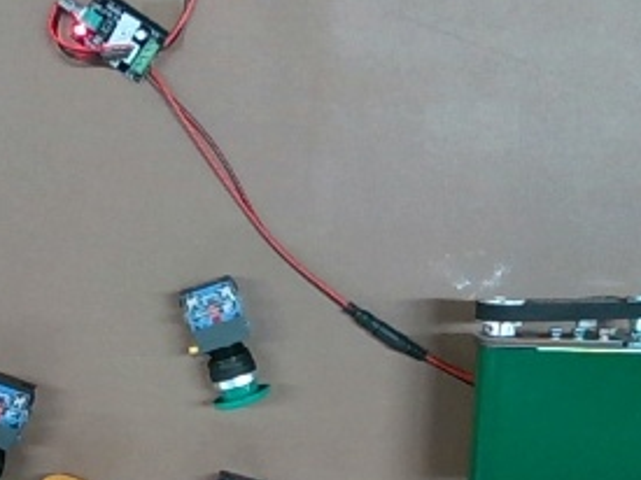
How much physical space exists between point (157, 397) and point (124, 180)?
0.456 ft

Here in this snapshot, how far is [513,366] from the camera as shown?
0.53 m

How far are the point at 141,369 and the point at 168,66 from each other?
0.19 metres

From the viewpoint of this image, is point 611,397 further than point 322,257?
No

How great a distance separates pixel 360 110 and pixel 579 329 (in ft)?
0.61

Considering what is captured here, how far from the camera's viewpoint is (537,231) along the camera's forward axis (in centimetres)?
59.7

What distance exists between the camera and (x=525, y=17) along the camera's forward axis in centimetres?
58.6

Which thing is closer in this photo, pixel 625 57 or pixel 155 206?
pixel 155 206

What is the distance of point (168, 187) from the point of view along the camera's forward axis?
1.830ft

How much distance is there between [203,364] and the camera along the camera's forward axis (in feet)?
1.87

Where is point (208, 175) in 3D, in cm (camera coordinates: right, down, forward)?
(-7.0, -3.9, 56.1)

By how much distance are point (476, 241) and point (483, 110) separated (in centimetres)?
8.1

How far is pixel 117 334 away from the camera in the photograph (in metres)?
0.56

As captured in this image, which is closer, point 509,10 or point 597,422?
point 597,422

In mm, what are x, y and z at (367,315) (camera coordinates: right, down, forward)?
(28, 49, 579)

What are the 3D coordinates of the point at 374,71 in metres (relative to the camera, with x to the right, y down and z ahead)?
(0.031, -0.102, 0.573)

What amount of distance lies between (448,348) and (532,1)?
0.22 meters

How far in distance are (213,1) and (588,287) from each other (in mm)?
298

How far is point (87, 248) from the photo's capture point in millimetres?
552

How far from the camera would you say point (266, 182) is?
1.861 ft

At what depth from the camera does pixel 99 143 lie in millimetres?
549
